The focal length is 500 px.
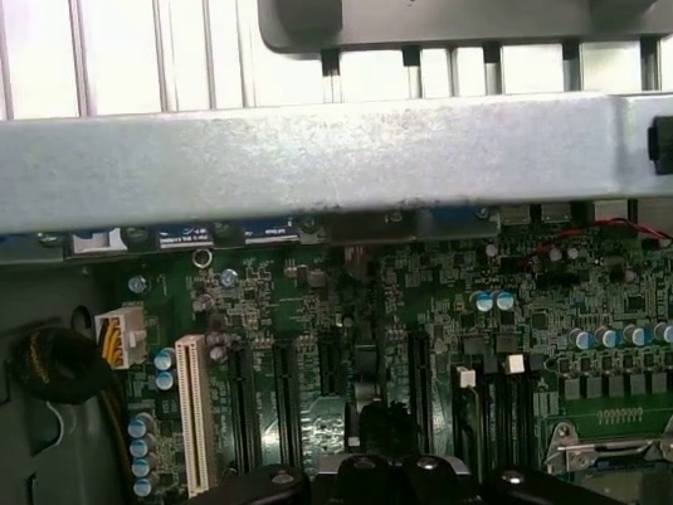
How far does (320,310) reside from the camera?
0.226 m

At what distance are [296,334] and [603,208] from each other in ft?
0.463

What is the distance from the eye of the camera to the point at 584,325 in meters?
0.224

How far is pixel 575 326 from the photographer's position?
0.224 meters

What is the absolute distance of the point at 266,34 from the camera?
0.237 metres

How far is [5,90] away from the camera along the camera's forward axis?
24.2 centimetres

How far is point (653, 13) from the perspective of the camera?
0.764ft

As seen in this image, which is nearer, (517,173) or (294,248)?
(517,173)

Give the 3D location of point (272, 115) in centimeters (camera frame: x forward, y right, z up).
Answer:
(7.5, -0.9, 2.0)

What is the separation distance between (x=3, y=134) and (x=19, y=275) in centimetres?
12.0

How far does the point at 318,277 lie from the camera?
0.225 m

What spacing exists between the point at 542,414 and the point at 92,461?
0.660 ft

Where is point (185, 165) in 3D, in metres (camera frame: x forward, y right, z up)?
(0.075, -0.022, 0.013)

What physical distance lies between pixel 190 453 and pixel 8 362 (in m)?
0.085

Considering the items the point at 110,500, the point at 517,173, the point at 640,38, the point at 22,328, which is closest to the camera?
the point at 517,173

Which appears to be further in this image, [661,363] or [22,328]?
[661,363]

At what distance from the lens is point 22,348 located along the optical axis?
17.1cm

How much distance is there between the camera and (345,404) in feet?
0.676

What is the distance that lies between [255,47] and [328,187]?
0.193 metres

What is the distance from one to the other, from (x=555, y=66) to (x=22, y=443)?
27.5cm

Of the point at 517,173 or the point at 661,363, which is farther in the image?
the point at 661,363

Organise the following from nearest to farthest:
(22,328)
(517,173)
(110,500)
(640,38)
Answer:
(517,173)
(22,328)
(110,500)
(640,38)

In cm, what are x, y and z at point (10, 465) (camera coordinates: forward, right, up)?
(16.5, -10.7, -7.0)
